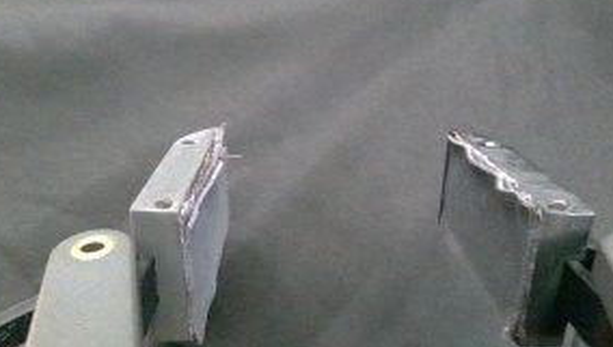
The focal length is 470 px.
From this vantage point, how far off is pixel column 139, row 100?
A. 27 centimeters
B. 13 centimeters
B
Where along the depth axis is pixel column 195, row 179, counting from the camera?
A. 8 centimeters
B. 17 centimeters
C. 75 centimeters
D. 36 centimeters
A
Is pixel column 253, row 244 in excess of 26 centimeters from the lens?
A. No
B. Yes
A
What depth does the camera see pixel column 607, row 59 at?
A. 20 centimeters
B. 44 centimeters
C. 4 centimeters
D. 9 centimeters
A
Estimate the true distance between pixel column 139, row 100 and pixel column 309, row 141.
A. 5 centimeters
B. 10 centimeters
A
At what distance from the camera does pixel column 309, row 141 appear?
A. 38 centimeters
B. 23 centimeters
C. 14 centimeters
C
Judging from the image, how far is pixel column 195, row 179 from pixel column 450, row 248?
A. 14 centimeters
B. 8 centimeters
B
